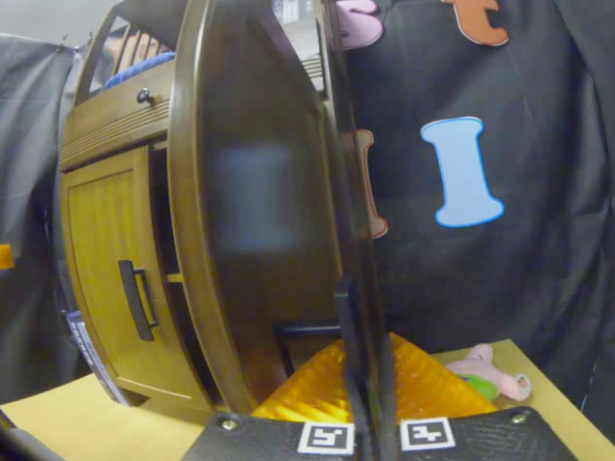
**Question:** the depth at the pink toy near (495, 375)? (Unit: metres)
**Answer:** 0.402 metres

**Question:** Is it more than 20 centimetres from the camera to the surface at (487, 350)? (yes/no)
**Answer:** yes

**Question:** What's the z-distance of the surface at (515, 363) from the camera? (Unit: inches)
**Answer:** 20.9 inches

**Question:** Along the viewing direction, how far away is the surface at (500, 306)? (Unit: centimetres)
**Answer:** 66.5 centimetres

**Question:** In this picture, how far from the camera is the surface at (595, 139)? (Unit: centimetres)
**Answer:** 51.7 centimetres

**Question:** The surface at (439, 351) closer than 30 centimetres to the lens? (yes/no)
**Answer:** no

